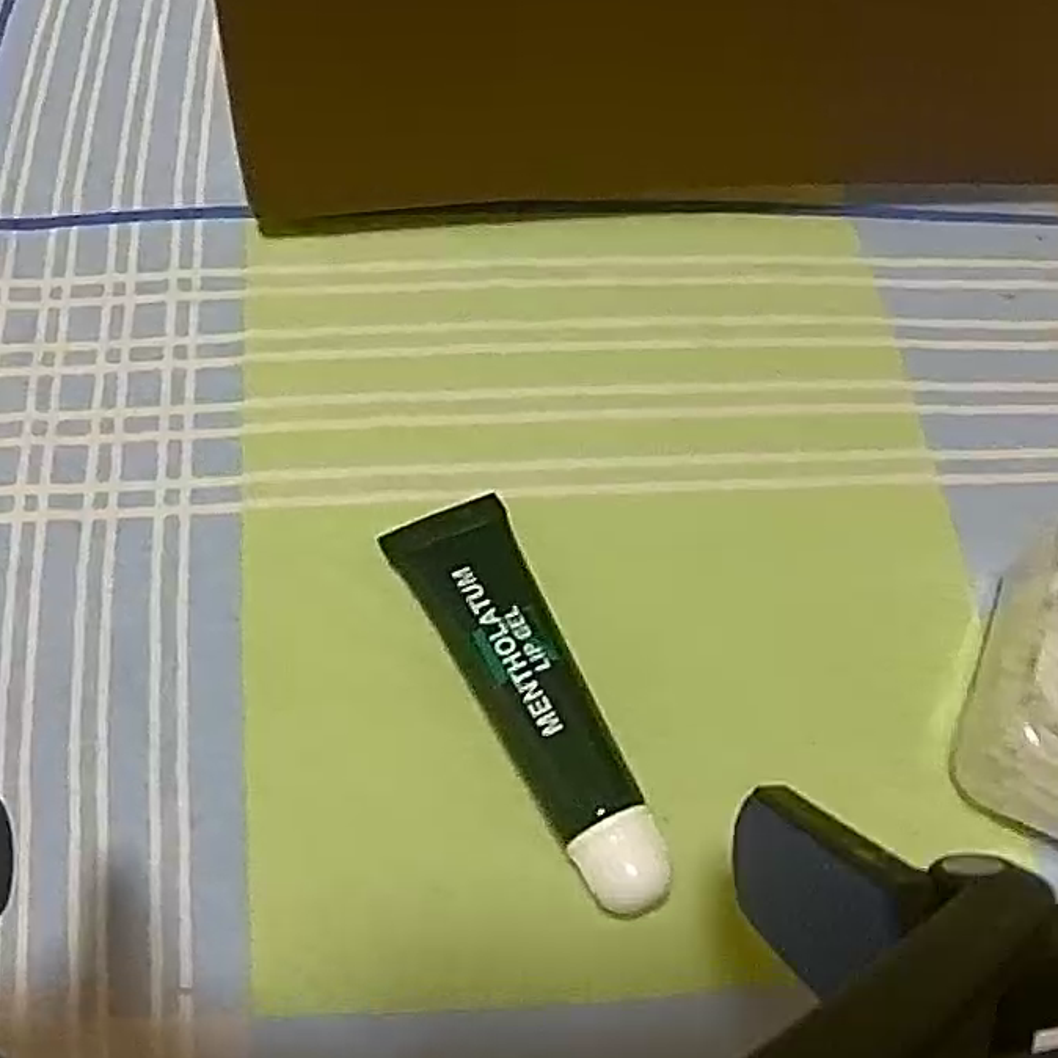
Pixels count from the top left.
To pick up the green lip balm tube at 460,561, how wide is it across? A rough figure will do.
Roughly 2 cm.
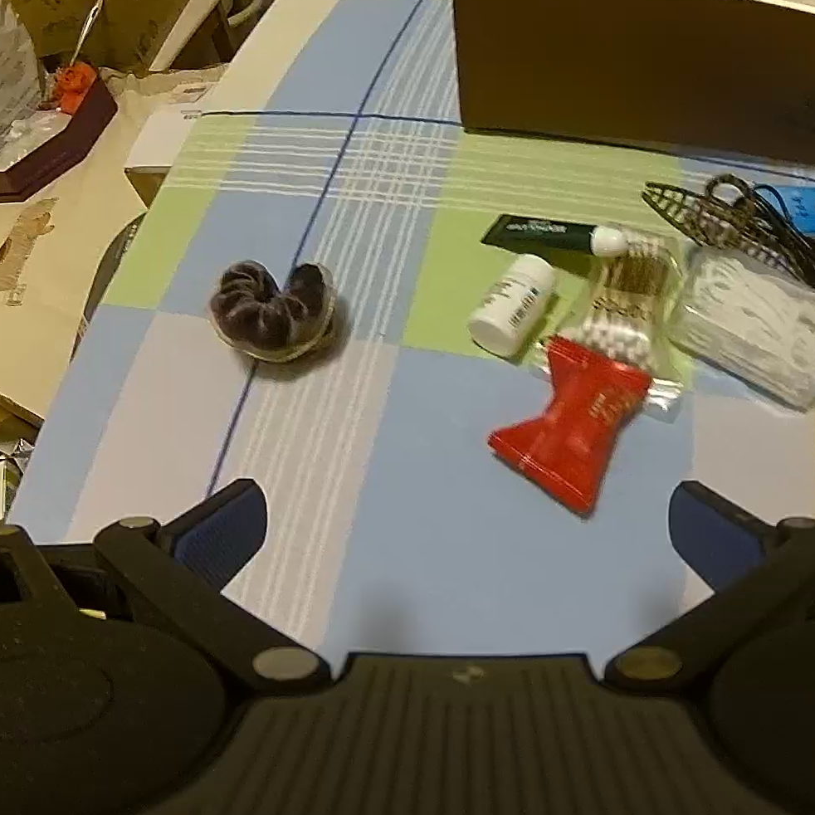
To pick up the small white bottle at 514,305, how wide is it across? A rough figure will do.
Roughly 3 cm.
